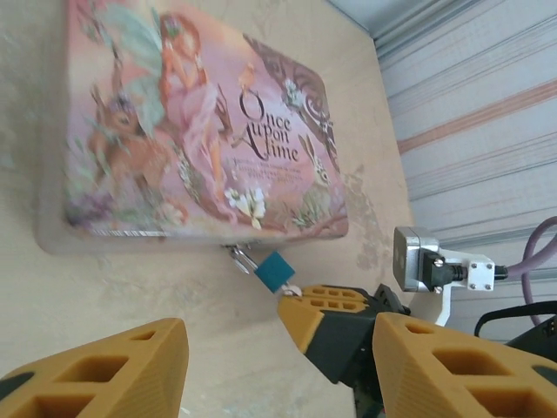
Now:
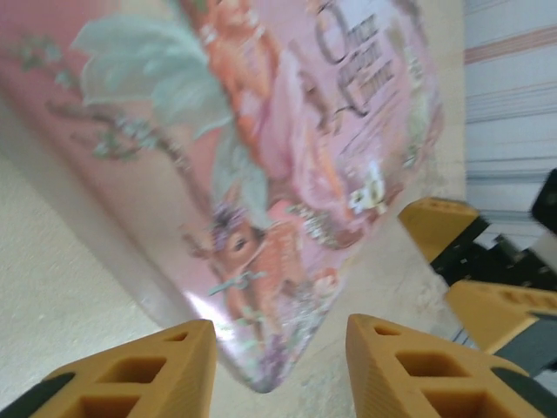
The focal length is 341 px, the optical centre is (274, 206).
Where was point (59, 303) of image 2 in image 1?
out of view
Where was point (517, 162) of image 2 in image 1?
[465, 228]
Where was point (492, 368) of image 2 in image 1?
on the gripper
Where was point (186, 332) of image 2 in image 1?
on the gripper
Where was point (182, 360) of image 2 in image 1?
on the gripper
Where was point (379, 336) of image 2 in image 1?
on the gripper
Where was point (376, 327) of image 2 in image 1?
on the gripper
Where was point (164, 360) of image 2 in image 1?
on the gripper
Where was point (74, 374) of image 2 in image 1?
on the gripper
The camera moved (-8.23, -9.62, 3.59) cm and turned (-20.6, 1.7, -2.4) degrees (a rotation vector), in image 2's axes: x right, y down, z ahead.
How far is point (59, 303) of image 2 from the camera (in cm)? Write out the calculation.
Match in image 1: out of view, so can't triangulate
Estimated depth ≈ 16.0 cm
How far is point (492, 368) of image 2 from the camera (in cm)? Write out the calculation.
Match in image 1: it moves with the camera, so can't triangulate
Estimated depth ≈ 6.2 cm
